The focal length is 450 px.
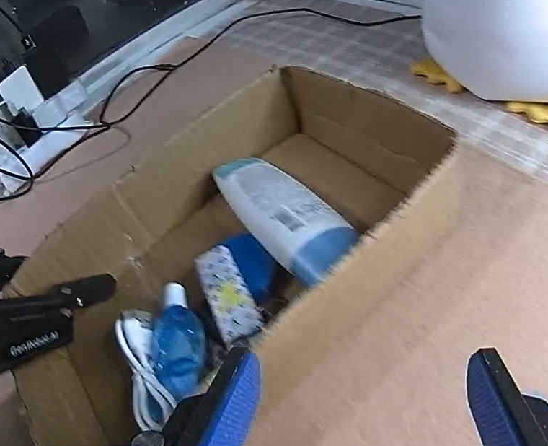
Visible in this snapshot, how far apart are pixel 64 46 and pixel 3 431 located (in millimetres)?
486

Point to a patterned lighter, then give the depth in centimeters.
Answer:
(231, 297), 23.7 centimeters

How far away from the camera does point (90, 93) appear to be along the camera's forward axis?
54.8cm

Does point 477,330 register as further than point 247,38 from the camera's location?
No

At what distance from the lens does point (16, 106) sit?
0.463 m

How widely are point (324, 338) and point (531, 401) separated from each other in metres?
0.139

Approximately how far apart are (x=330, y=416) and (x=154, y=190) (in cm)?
19.3

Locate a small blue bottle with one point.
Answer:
(177, 340)

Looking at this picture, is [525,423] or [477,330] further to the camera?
[477,330]

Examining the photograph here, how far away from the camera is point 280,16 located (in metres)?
0.549

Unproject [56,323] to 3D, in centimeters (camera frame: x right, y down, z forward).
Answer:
(-12.5, 5.4, 22.6)

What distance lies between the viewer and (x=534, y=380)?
18.0 cm

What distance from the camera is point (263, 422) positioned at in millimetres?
217

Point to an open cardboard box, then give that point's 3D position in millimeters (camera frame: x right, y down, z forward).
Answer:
(375, 117), at (62, -66, 267)

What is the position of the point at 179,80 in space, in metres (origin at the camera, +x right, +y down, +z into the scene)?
(-0.117, -0.168, 0.506)

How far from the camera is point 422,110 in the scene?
338mm

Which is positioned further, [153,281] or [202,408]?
[153,281]

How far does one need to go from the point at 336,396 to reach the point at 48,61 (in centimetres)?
49.1

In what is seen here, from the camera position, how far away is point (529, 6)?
23.2cm

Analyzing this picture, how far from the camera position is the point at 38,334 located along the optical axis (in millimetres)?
216
